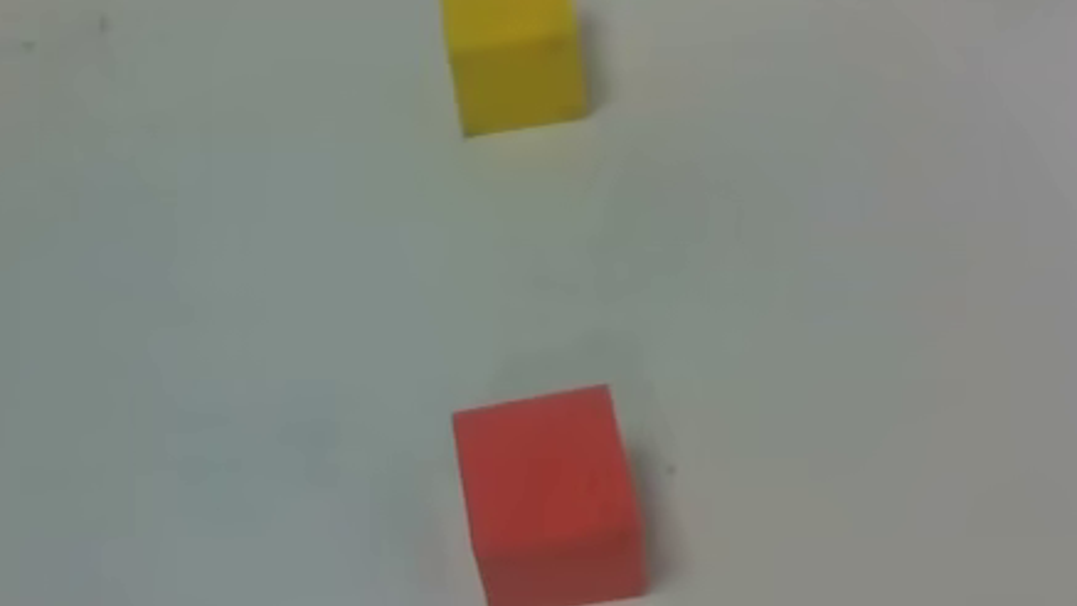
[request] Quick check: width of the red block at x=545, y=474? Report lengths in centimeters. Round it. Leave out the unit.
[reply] 4
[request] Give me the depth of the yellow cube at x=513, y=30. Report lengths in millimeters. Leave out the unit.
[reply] 456
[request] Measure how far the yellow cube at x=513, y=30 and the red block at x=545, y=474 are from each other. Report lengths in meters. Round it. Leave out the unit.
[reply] 0.15
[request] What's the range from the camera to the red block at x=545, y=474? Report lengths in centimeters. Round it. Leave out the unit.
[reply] 37
